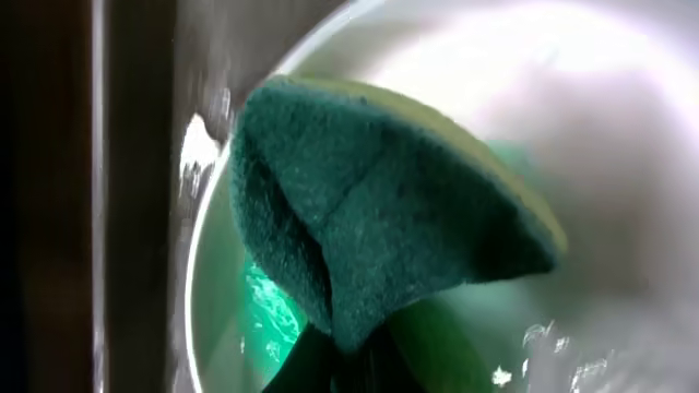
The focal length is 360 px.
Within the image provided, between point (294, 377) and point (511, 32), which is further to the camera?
point (511, 32)

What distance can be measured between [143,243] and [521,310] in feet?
0.386

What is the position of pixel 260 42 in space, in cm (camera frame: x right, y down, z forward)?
(-2.6, -4.5, 10.1)

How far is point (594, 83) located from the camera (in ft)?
0.323

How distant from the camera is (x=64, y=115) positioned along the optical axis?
4.06 inches

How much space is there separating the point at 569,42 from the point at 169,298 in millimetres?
139

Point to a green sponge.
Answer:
[371, 207]

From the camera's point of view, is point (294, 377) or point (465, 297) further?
point (465, 297)

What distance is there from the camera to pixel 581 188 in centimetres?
10.7

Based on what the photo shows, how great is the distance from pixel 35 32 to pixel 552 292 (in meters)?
0.173

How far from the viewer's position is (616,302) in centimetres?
11.4

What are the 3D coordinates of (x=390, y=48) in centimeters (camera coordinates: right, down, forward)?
(1.0, -3.8, 9.0)

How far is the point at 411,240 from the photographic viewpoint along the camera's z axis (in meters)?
0.074

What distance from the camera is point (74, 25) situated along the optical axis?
10.0 cm

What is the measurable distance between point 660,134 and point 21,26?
0.185 m

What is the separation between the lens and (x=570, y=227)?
0.109 metres

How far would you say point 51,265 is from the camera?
0.358 ft

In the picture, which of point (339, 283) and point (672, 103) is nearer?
point (339, 283)
